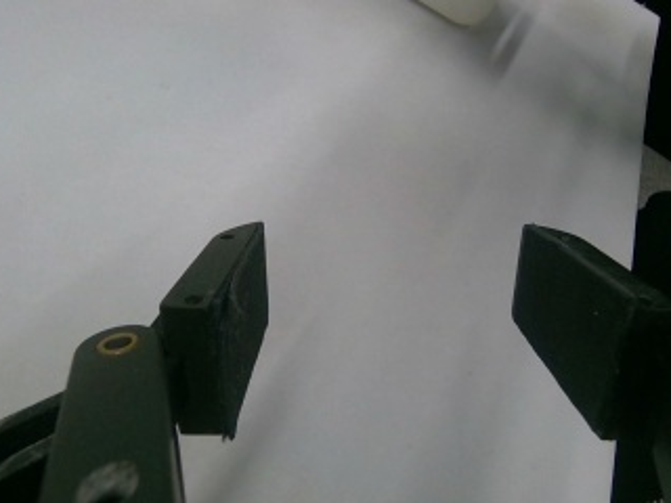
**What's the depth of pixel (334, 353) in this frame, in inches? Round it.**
roughly 7 inches

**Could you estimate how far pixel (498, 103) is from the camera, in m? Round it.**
roughly 0.28 meters

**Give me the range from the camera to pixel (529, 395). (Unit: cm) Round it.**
roughly 19 centimeters

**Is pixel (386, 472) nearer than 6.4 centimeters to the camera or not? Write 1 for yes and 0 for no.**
0

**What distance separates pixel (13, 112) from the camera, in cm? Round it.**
roughly 18 centimeters

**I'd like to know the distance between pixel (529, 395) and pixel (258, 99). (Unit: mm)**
roughly 183 millimeters

